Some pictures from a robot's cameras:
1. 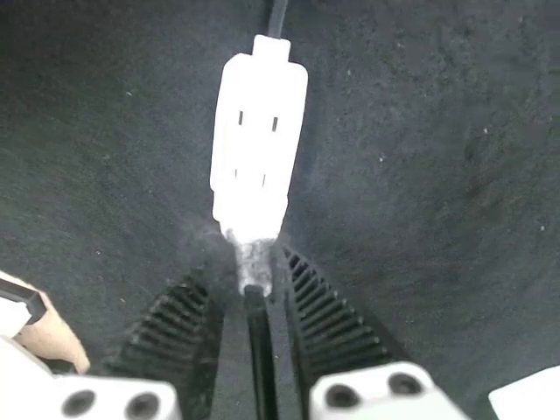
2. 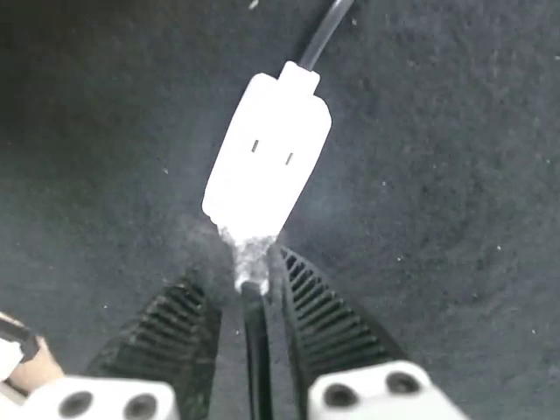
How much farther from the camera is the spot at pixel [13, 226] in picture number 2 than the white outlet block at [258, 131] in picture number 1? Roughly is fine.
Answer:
1in
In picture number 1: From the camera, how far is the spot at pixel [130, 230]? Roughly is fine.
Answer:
7in
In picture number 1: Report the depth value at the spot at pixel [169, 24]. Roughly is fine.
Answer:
6in
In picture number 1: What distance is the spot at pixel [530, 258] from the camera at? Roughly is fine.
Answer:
7in
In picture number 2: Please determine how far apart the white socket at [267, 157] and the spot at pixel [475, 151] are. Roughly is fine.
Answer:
3in
